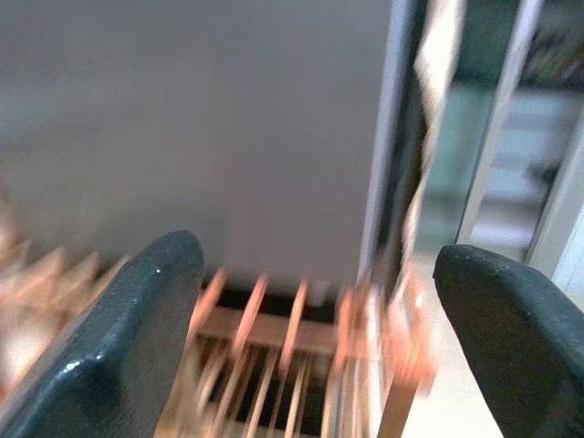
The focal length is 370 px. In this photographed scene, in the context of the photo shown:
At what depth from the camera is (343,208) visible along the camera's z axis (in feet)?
1.115

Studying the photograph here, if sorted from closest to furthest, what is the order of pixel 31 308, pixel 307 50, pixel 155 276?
pixel 155 276
pixel 307 50
pixel 31 308

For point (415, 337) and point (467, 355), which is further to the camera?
point (415, 337)

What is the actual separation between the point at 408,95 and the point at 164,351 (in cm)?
27.2

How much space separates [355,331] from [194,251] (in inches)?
11.69

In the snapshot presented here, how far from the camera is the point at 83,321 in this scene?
0.061 meters

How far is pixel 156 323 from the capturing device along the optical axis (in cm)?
6.9

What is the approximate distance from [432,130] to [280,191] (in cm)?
13.8

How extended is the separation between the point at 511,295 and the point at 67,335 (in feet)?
0.259

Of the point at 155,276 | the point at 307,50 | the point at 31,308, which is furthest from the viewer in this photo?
the point at 31,308

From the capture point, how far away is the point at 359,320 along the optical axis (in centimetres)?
37.2

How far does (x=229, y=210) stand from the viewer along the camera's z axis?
0.358 meters

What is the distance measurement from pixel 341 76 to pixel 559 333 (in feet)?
0.848

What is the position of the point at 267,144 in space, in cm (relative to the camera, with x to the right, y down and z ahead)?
(-2.3, -6.5, 32.1)

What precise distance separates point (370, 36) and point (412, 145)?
90mm

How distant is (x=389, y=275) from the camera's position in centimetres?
36.6

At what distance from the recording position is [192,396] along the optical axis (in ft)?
1.325

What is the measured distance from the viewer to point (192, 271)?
91 mm

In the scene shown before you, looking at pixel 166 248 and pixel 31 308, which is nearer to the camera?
pixel 166 248

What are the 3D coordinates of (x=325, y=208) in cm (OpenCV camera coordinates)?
(2.8, -1.0, 34.2)

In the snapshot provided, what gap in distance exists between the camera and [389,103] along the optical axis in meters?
0.289

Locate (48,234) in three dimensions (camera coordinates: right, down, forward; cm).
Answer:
(-27.9, 1.7, 42.0)

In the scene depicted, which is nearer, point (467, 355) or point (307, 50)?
point (467, 355)
